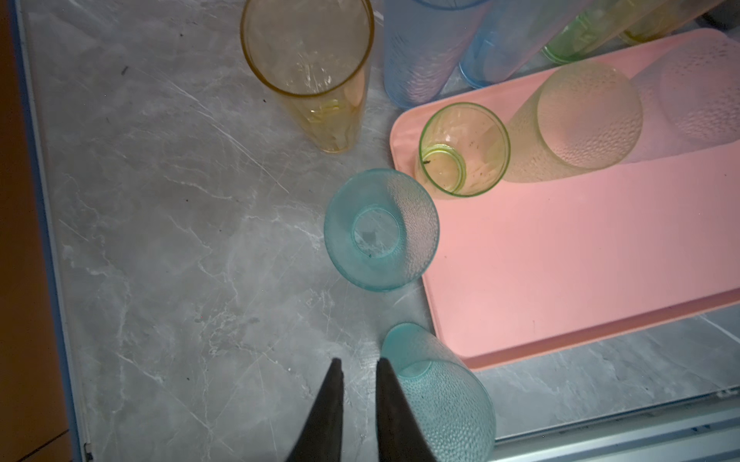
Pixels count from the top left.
The left/right displacement of the teal tumbler at 445,393 relative to the tool tip is 2.2 inches right.
The lateral move that lines the hand up with the smooth blue tumbler at 381,222 is 0.9 inches right.
For the fingertips to be even with the smooth blue tumbler at 381,222, the arm must advance 7.8 inches.
Only counting the approach direction, the teal tumbler at 445,393 is forward of the fingertip plane by 1.7 inches.
The gripper's vertical error to the teal tumbler at 445,393, expressed in its own frame, is 3.2 inches down.
